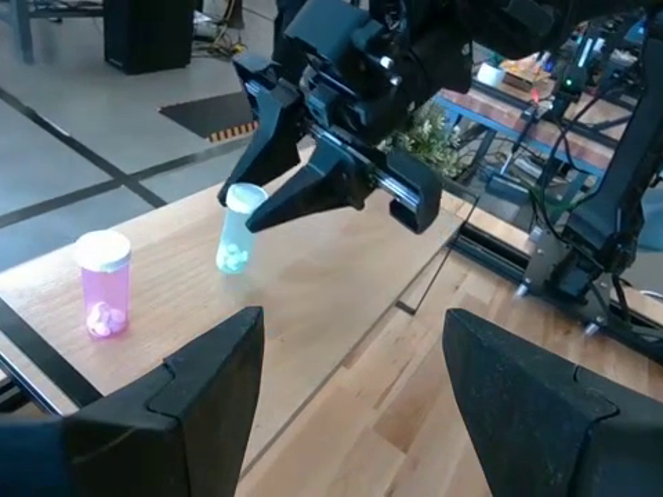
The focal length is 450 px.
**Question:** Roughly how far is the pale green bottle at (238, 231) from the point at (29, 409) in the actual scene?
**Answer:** Approximately 24 cm

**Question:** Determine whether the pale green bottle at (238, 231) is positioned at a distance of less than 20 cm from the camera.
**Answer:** No

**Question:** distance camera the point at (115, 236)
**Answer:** Approximately 23 cm

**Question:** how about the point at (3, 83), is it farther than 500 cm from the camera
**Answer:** No

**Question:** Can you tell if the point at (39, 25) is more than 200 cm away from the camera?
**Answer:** Yes

